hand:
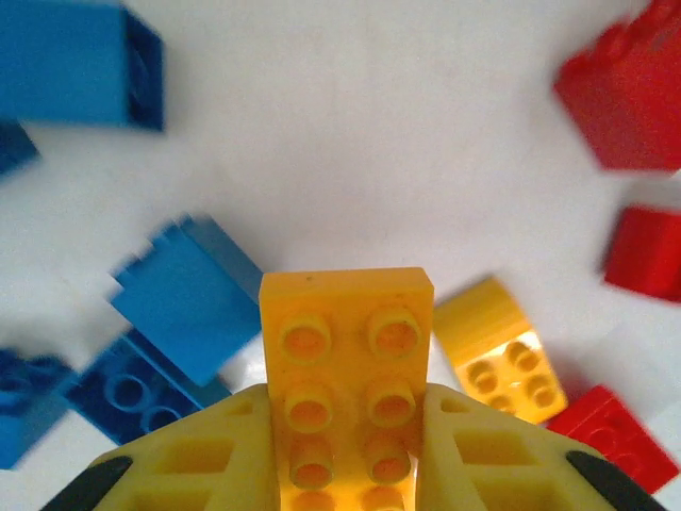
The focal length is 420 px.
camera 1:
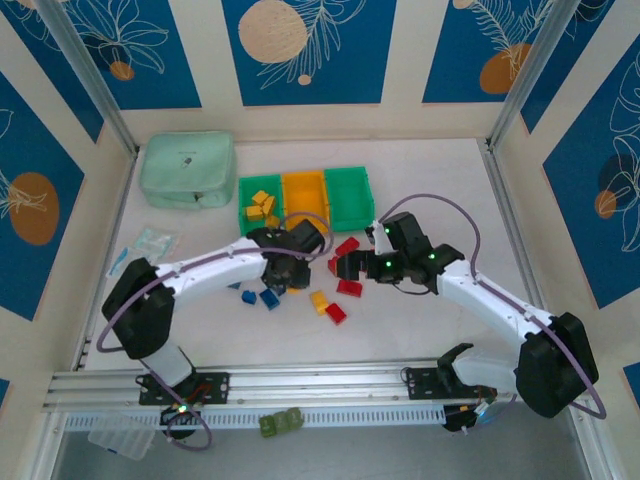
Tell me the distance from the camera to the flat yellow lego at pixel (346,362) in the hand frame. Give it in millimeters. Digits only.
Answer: 79
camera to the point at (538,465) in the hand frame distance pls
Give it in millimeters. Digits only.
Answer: 60
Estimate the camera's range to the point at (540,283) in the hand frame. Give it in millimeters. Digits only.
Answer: 163
